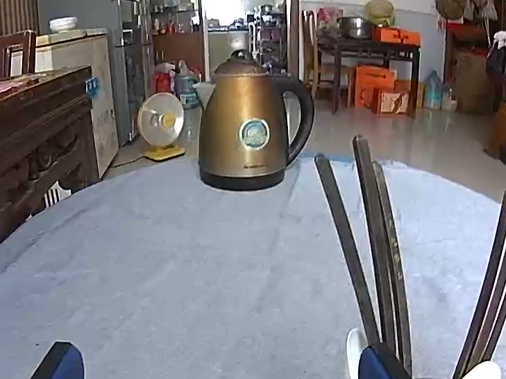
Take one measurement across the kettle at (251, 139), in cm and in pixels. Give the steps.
Actual size ≈ 20.7 cm
Edges: (237, 189), (270, 73)
Apparent size = √((270 - 237)² + (189 - 73)²) = 121 px
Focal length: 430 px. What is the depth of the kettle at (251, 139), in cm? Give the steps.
Distance from the camera = focal length × actual size / apparent size = 430 × 20.7 / 121 = 73.6 cm
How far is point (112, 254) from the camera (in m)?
0.546
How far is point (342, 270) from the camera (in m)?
0.497
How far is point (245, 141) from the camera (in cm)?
68.4
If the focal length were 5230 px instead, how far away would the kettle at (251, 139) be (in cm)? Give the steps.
Distance from the camera = focal length × actual size / apparent size = 5230 × 20.7 / 121 = 894.7 cm
